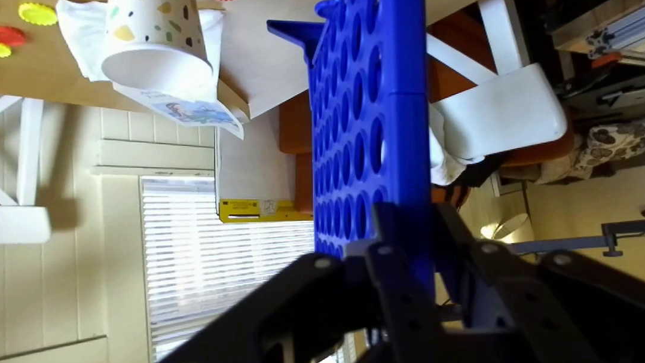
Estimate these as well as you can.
**Question:** Find the distance between point (11, 319) and the camera.
**Answer:** It's 1.22 m away.

**Question:** How far apart are the blue game board at pixel (402, 102) and point (178, 265) in real space, point to point?
**Answer:** I get 1.52 m.

**Question:** camera to the blue game board at pixel (402, 102) distance pls
**Answer:** It's roughly 0.15 m from the lens.

**Question:** Which of point (178, 265) and point (30, 351) is at the front, depth-wise?
**Answer:** Point (30, 351) is the nearer one.

**Question:** Need the closer of point (623, 197) and point (146, 213) to the camera.
**Answer:** Point (146, 213) is in front.

